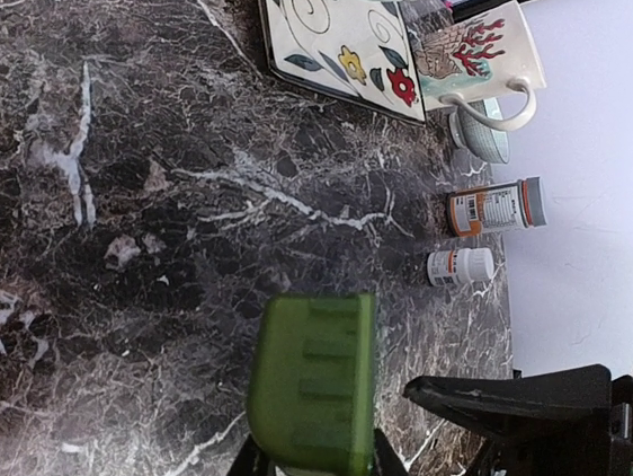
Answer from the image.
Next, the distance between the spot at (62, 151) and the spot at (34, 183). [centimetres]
1.7 cm.
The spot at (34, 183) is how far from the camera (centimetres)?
11.7 cm.
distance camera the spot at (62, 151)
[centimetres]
12.6 cm.
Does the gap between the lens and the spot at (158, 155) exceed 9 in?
Nope.
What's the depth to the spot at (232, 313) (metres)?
0.182 m.
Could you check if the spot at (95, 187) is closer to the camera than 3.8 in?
Nope.
